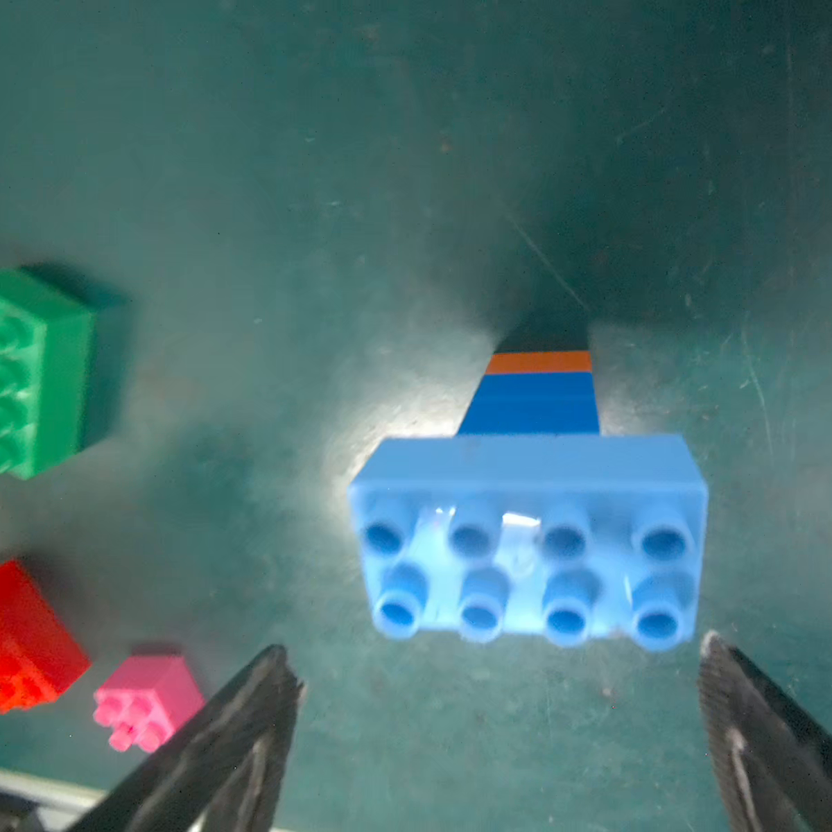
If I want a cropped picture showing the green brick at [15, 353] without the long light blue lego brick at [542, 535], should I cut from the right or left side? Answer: right
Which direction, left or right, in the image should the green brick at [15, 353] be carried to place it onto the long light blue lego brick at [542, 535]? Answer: right
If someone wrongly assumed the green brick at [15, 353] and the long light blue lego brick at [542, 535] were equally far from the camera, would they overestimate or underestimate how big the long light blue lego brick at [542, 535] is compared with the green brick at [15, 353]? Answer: overestimate
